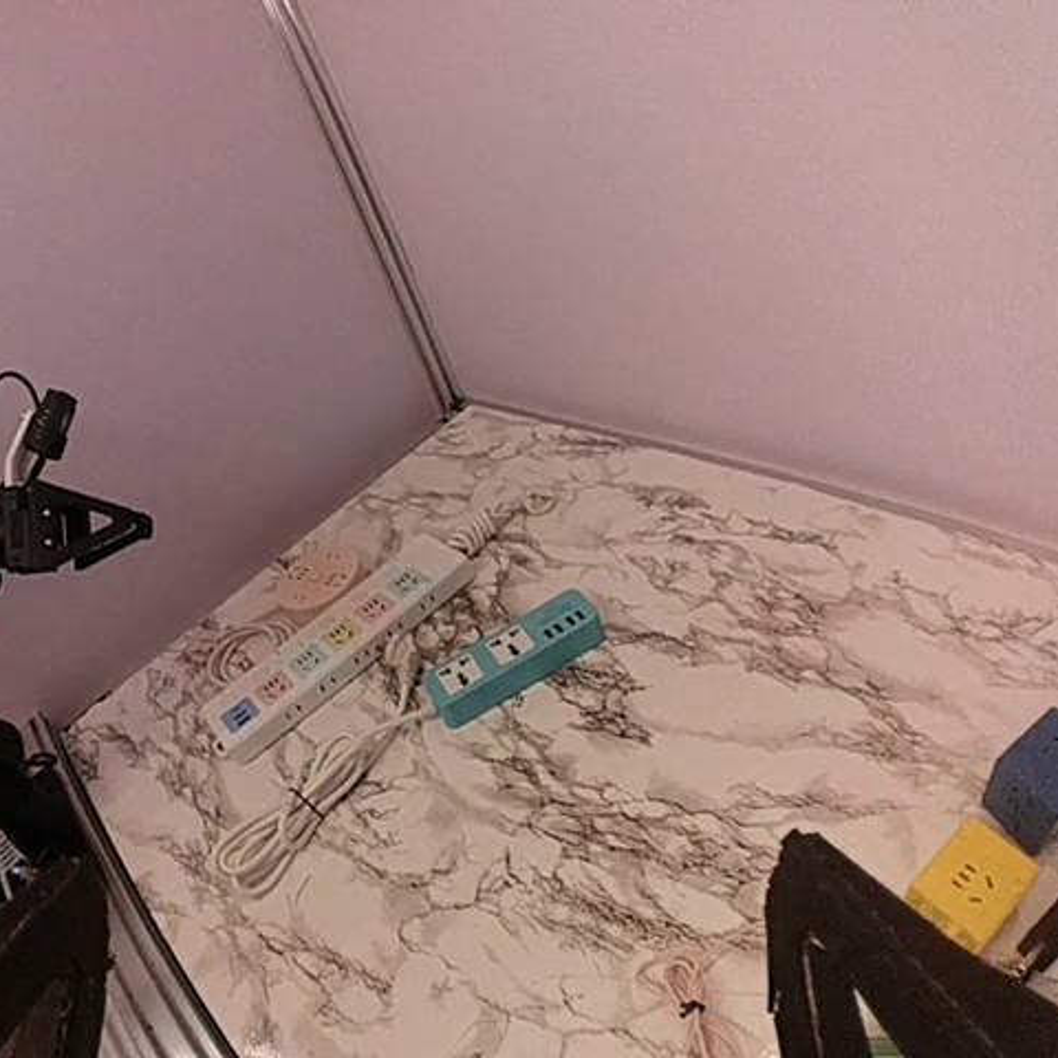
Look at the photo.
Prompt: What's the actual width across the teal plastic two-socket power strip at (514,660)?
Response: 5.1 cm

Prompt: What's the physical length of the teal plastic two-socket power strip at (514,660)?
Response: 15.8 cm

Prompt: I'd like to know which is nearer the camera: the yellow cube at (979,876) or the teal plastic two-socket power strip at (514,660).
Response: the yellow cube

